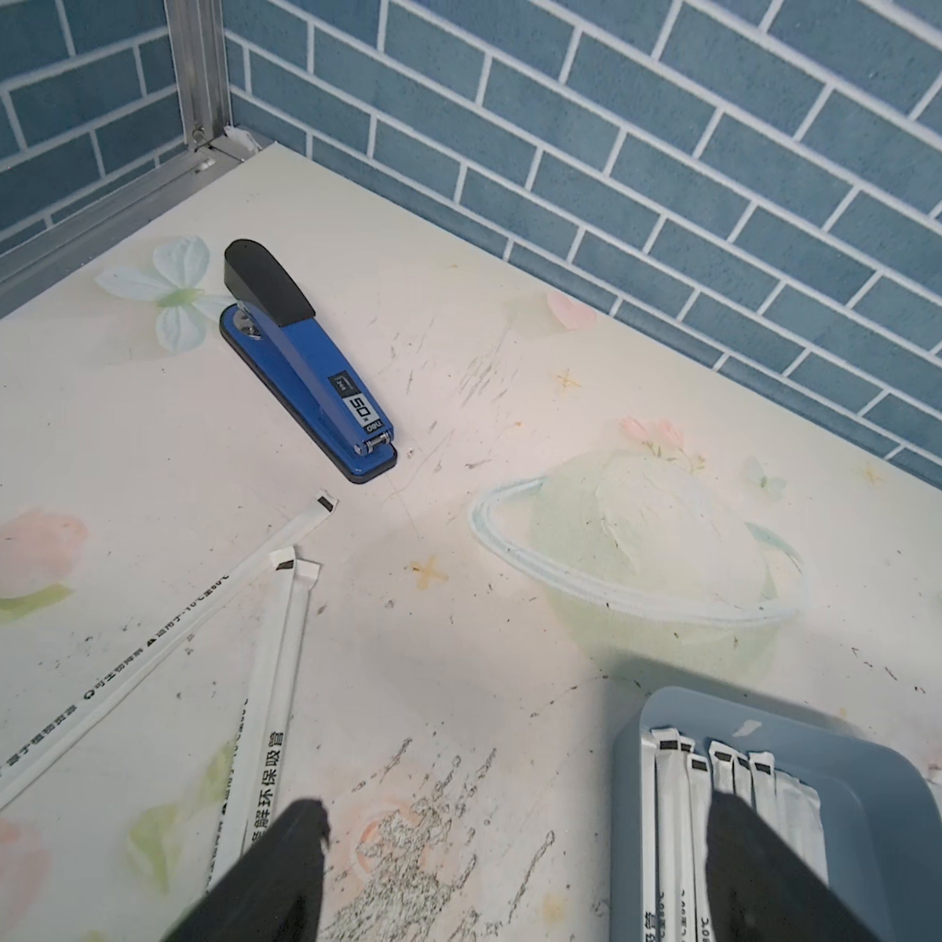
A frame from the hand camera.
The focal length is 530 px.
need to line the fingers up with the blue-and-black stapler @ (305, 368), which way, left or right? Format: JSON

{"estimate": "left"}

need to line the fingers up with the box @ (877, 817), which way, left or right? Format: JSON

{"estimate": "right"}

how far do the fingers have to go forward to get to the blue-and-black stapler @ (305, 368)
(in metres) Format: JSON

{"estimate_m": 0.252}

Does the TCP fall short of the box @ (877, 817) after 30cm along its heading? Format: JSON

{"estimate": false}

